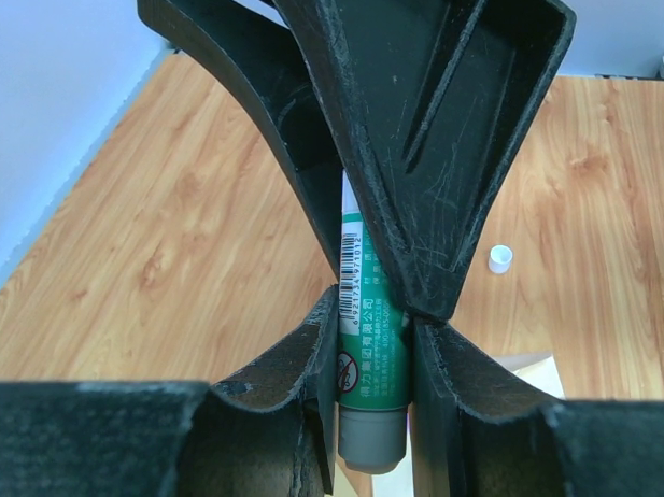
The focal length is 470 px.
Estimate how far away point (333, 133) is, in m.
0.10
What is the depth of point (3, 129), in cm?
48.6
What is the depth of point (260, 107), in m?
0.14
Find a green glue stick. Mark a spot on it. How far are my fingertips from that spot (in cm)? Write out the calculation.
Where the fingertips would meet: at (377, 297), depth: about 14.9 cm
Green glue stick: at (375, 367), depth: about 11.1 cm
Ahead = object depth - fingertip depth = 11.1 - 14.9 = -3.8 cm
Right of the fingertips: about 0.0 cm
Down from the fingertips: about 1.2 cm
Distance = sqrt(ahead^2 + right^2 + down^2) = sqrt((-3.8)^2 + 0.0^2 + 1.2^2) = 4.0 cm
